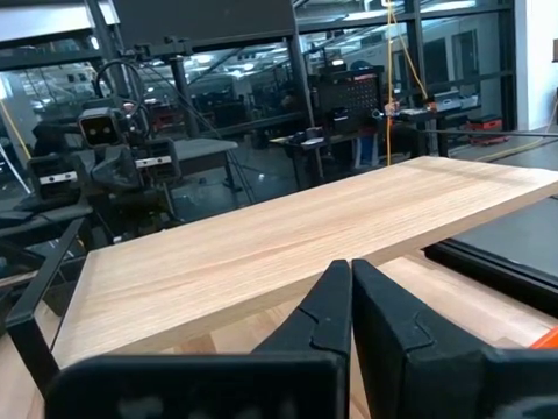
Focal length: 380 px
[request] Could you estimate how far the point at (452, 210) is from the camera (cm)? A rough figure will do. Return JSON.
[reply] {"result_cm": 29}
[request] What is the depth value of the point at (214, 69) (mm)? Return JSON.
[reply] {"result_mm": 3640}
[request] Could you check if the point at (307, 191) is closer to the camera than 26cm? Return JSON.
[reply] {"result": false}
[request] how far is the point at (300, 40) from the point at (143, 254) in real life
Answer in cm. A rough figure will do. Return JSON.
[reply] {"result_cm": 380}
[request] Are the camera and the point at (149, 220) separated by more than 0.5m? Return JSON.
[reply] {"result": true}
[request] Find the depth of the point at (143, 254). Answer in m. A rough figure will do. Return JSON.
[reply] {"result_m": 0.33}
